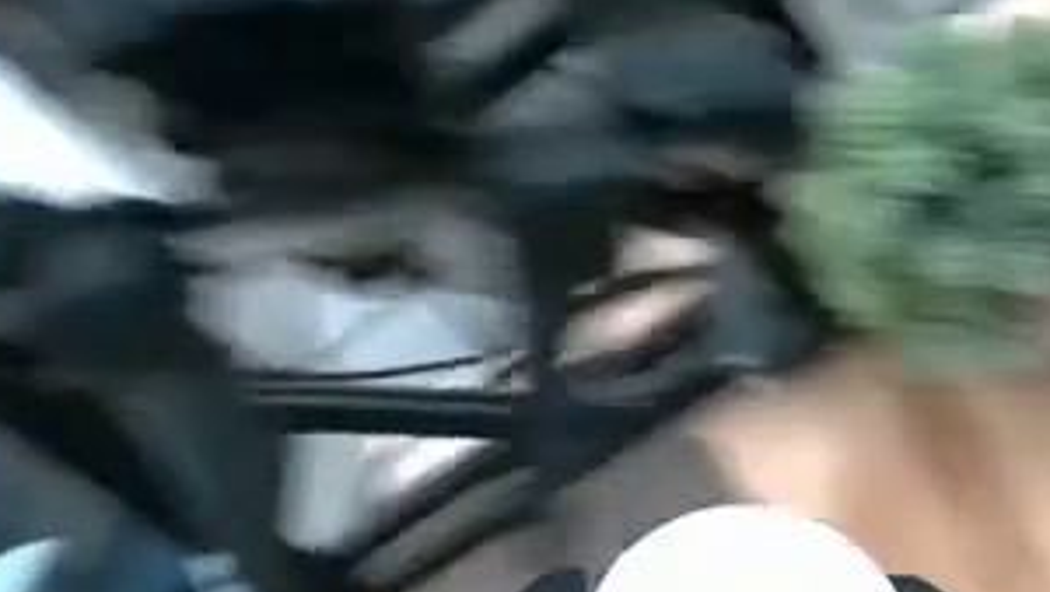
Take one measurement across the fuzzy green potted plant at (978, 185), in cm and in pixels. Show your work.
True size ≈ 12.8 cm
Endpoints: (978, 29), (978, 369)
Size in pixels = 369 - 29 = 340 px
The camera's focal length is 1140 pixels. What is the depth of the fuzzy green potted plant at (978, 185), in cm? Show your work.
Depth = focal length · true size / size in pixels = 1140 · 12.8 / 340 = 42.9 cm
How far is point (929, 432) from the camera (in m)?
0.515
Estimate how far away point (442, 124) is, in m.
0.222
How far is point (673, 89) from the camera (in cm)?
22.1
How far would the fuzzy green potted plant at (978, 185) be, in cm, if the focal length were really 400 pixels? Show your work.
Depth = focal length · true size / size in pixels = 400 · 12.8 / 340 = 15.1 cm
